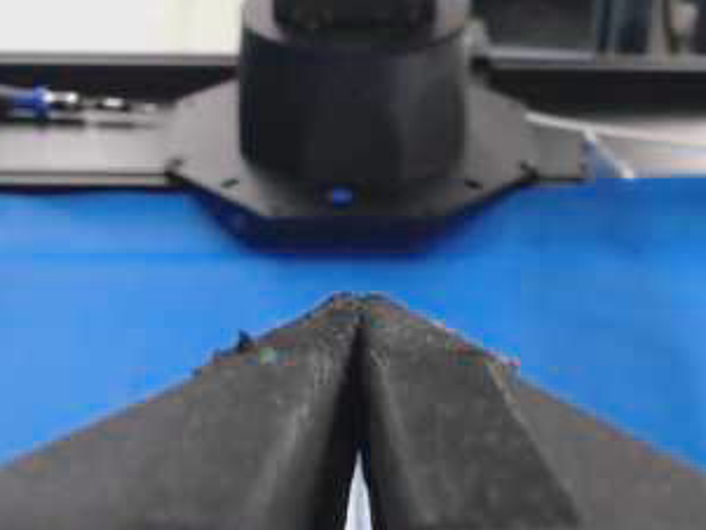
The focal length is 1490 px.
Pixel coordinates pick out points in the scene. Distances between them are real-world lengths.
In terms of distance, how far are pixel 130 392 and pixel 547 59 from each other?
422mm

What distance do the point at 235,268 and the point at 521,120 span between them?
0.218 metres

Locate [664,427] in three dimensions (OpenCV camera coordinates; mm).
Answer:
(137, 72, 655)

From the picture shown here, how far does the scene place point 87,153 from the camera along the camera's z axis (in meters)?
0.888

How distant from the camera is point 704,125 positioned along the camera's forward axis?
0.943 metres

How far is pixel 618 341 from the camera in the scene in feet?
2.361

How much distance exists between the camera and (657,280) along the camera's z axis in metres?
0.769

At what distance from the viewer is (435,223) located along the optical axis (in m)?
0.796

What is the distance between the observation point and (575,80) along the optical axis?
0.970 meters

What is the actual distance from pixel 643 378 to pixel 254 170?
26.0cm

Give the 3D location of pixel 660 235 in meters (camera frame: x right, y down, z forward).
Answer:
(0.165, -0.016, 0.802)

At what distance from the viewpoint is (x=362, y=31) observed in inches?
31.30

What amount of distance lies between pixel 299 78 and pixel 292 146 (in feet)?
0.137

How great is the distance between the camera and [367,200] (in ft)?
2.637

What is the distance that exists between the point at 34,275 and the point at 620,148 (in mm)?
364

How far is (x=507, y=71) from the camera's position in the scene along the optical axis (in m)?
0.968

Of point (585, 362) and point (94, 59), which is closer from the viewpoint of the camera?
point (585, 362)

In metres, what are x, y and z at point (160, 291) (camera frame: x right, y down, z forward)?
(-0.097, 0.014, 0.755)

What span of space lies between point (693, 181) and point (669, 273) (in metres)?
0.069
